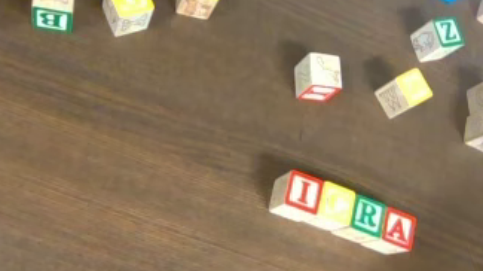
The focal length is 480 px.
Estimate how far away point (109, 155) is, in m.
0.38
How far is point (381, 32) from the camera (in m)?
0.48
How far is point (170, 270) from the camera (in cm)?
37.8
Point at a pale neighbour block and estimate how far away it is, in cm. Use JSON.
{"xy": [320, 66], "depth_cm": 41.7}
